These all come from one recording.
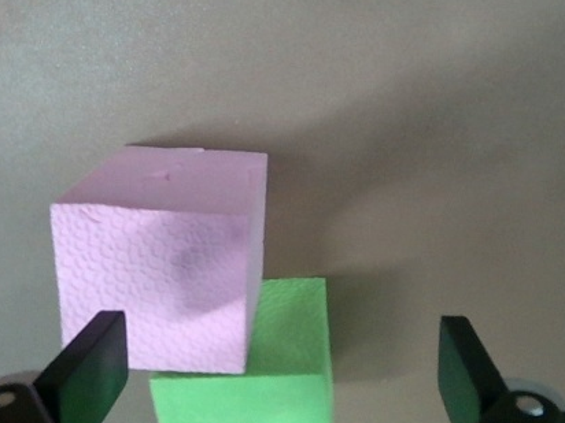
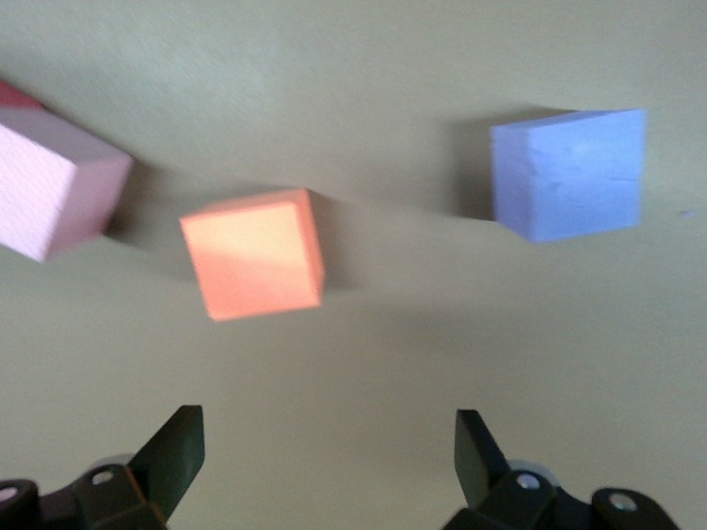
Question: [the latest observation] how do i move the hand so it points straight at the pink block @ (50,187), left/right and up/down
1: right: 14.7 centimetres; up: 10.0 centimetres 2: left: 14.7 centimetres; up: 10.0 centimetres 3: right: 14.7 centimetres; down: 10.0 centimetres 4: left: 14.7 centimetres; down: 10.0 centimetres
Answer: 2

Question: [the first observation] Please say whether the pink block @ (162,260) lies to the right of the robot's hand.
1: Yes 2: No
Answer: 2

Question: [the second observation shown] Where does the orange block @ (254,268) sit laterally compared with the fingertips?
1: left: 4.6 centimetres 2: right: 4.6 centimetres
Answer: 1

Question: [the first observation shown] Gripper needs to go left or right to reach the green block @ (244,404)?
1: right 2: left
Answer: 2

